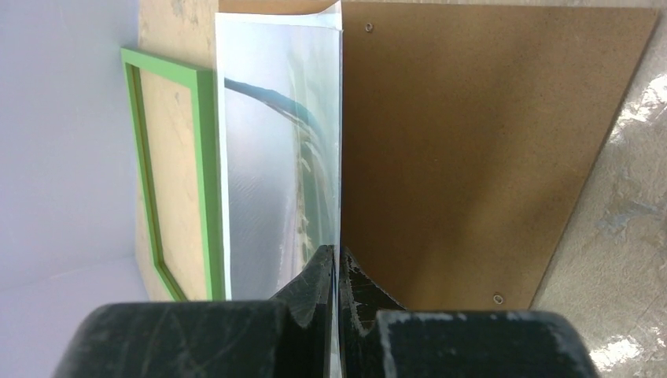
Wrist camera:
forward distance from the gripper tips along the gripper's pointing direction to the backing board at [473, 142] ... 3.7 centimetres
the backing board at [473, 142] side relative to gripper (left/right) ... right
